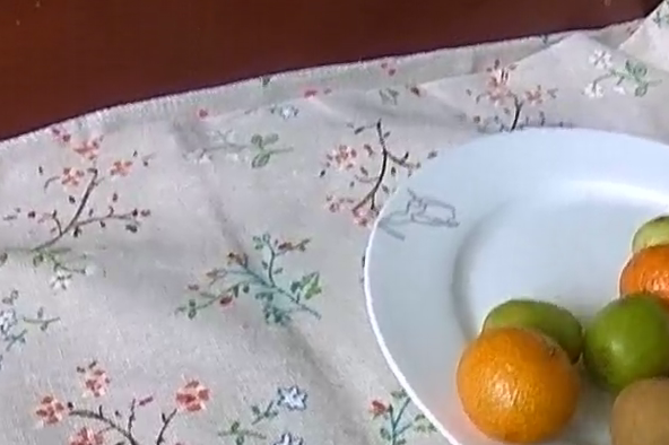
Edge to edge, how wide is the orange at 517,382? -> Best guess: 3.4 cm.
Given the white plate at 529,214 and the orange at 517,382, return the one farther from the camera. -> That would be the white plate.
From the orange at 517,382, how far is the white plate at 529,214? -> Around 12.0 cm.
Estimate depth: the floral cloth at 84,341. -> Around 26.4 cm.
